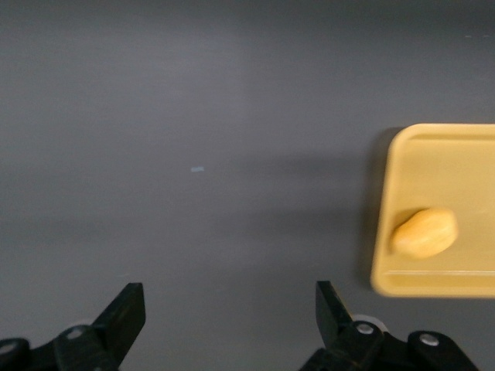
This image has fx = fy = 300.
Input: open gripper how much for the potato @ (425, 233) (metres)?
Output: Close to 0.061 metres.
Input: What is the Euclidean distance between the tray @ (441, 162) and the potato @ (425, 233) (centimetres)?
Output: Somewhere around 10.4 centimetres.
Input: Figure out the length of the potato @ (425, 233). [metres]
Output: Estimated 0.102 metres.
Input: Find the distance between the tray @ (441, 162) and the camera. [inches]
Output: That's 16.8 inches.
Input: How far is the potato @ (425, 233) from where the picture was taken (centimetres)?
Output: The potato @ (425, 233) sits about 41.9 centimetres away.
